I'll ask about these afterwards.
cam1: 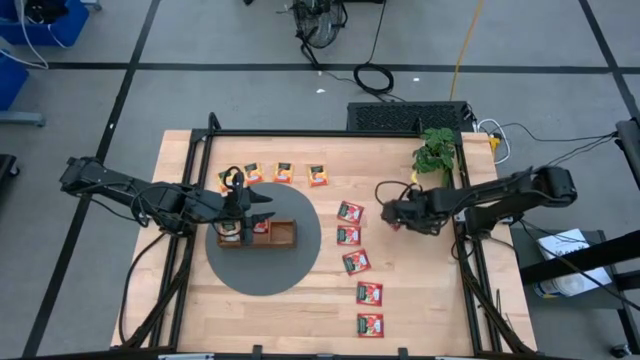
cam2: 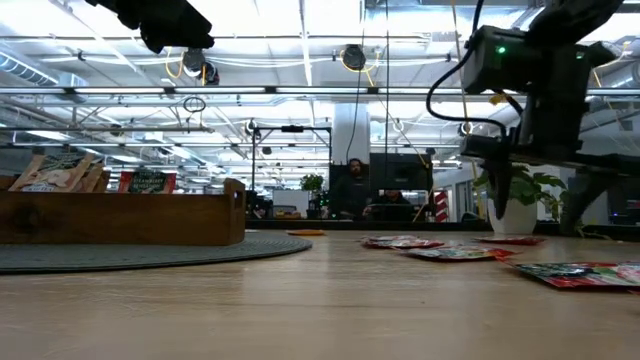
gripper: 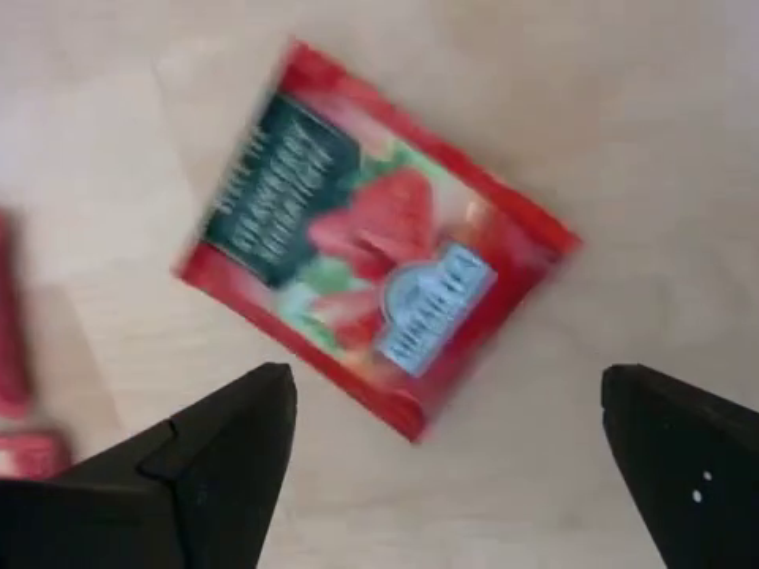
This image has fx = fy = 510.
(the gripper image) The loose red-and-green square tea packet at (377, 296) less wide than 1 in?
no
